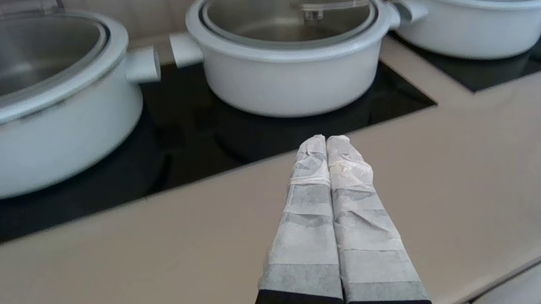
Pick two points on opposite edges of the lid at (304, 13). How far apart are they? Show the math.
Actual span ~ 28.2 cm
Edge pixels: (200, 13), (376, 13)
Span in pixels = 376 - 200 = 176 px
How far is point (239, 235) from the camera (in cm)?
38.4
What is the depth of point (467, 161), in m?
0.478
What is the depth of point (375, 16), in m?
0.527
